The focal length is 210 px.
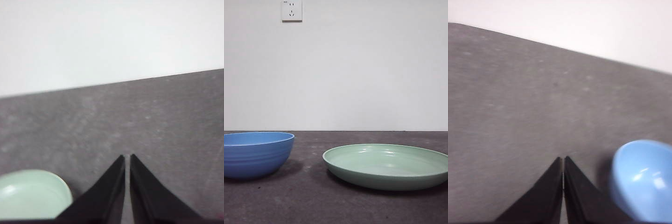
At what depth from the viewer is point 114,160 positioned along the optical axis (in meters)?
0.370

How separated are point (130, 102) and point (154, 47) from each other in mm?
210

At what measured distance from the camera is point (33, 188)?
0.341 meters

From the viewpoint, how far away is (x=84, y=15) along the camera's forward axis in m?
0.646

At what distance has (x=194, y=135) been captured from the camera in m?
0.381

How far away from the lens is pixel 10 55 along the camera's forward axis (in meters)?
0.758

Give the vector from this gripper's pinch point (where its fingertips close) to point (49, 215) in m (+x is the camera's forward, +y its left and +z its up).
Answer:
(0.173, 0.094, -0.113)

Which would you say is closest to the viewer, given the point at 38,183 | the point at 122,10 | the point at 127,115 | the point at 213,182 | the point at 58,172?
the point at 213,182

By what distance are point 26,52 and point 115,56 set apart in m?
0.306

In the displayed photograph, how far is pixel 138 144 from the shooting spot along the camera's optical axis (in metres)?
0.397

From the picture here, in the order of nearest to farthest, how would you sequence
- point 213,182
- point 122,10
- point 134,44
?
point 213,182
point 122,10
point 134,44

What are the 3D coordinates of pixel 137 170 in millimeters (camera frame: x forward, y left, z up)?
(100, -12, -28)

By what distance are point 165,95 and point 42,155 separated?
1.112 ft

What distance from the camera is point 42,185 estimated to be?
33.7cm

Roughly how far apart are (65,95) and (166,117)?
0.403 meters

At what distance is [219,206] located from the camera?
24.9 cm

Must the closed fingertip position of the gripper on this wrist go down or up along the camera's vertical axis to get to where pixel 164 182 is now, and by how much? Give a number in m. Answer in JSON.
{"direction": "down", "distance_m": 0.073}

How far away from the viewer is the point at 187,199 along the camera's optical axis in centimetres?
26.8

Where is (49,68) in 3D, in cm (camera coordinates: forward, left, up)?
(75.7, 21.9, 15.2)

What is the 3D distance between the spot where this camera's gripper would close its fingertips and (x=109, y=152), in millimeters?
275

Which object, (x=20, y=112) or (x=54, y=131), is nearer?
(x=54, y=131)

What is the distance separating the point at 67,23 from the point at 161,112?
0.417 m

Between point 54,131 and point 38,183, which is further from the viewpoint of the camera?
point 54,131

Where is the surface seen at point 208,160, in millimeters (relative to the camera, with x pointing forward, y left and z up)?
(320, -150, -75)

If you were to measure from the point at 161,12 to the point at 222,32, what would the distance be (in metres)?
0.185

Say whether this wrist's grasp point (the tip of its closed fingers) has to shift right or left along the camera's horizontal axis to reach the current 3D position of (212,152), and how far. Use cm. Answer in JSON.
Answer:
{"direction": "right", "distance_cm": 15.3}

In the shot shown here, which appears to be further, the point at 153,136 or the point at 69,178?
the point at 153,136
